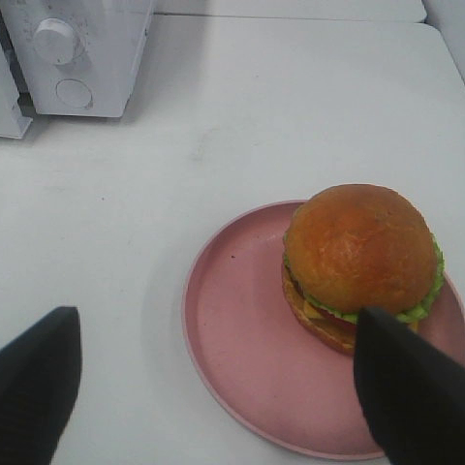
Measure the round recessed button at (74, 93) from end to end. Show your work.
Physical size ≈ 3.6 cm
Opposite edges: (56, 93), (91, 93)
Size in pixels = 91 − 56 = 35 px
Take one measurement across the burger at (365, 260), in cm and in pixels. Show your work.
Physical size ≈ 11.1 cm
Opposite edges: (284, 291), (432, 236)
Size in pixels = √((432 − 284)² + (291 − 236)²) = 158 px
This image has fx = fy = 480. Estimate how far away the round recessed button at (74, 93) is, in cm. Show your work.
Depth = focal length × physical size ÷ size in pixels = 480 × 3.6 ÷ 35 = 49.4 cm
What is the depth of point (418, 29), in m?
0.67
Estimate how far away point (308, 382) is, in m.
0.34
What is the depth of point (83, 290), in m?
0.40
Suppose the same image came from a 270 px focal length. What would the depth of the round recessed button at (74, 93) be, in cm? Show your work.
Depth = focal length × physical size ÷ size in pixels = 270 × 3.6 ÷ 35 = 27.8 cm
